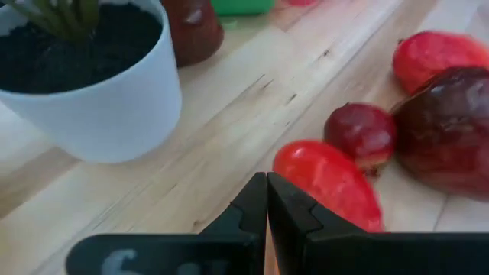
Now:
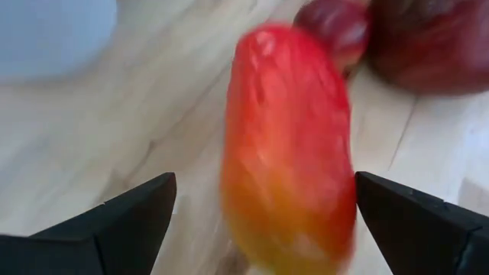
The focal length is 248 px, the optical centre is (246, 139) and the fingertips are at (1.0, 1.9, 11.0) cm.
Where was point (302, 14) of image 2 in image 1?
[329, 128]
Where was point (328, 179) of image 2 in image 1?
out of view
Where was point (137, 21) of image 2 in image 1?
[193, 110]
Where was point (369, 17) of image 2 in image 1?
[393, 124]
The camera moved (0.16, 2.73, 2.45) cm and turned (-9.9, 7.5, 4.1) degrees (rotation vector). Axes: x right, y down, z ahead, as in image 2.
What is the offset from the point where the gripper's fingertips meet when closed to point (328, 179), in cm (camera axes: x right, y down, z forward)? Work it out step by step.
In image 1: out of view, so can't triangulate
Depth by eye ≈ 9.3 cm
Right of the camera = (x − centre x) × depth ÷ focal length = (328 − 246) × 9.3 ÷ 248 = 3.1 cm
Down from the camera = (y − centre y) × depth ÷ focal length = (179 − 139) × 9.3 ÷ 248 = 1.5 cm
Offset = (right, down, depth) − fingertips = (3.1, 1.5, 9.3) − (1.0, 1.9, 11.0) = (2.1, -0.4, -1.7) cm
Between the fingers? maybe
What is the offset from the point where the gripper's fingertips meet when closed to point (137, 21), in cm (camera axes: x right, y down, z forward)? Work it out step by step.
In image 1: (193, 110)
Lens distortion: small
With the camera's turn undone = (193, 110) rotated by (9.9, -7.5, -4.1) degrees = (151, 69)
Parallax in y = 69 − 21 = 48 px
Pixels from centre = 69 − 139 = -70 px
Depth = (focal length × move down − pixels from centre × move ahead) ÷ parallax = (248 × 2.73 − (-70) × 2.45) ÷ 48 = (677.04 − (-171.5)) ÷ 48 = 848.54 ÷ 48 = 17.7 cm
Right of the camera ≈ -7.9 cm
Down from the camera ≈ -8.6 cm
Offset = (right, down, depth) − fingertips = (-7.9, -8.6, 17.7) − (1.0, 1.9, 11.0) = (-8.9, -10.5, 6.7) cm
Between the fingers? no
